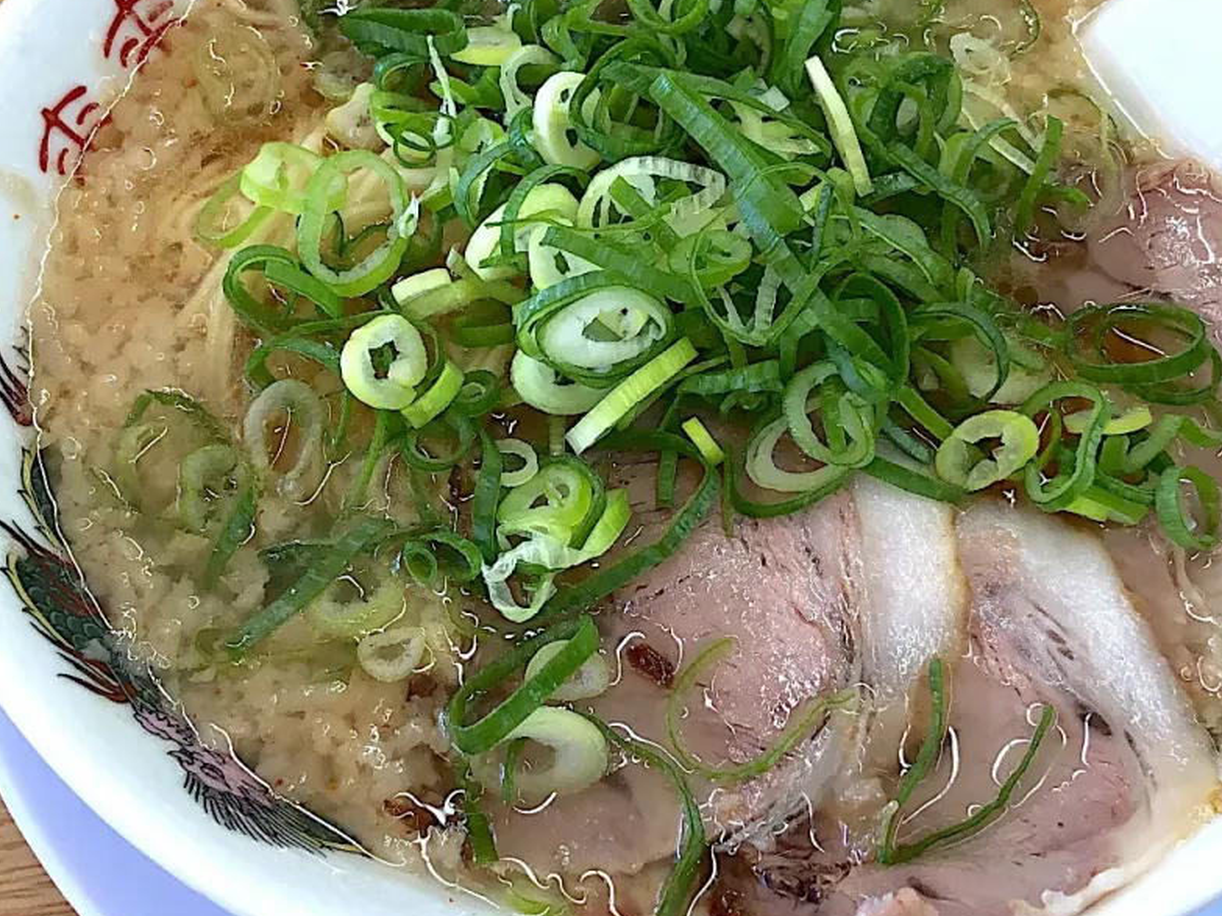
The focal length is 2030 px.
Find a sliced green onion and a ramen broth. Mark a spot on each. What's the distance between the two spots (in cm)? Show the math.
Sliced green onion: pixel (927, 763), depth: about 25.5 cm
Ramen broth: pixel (820, 373), depth: about 25.9 cm
Gap across the image: about 5.1 cm
Depth gap = 25.9 - 25.5 = 0.4 cm
Straight-line distance = sqrt(gap across the image^2 + depth gap^2) = sqrt(5.1^2 + 0.4^2) = 5.1 cm
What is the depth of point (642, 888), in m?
0.252
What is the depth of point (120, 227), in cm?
28.6
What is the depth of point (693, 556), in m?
0.261
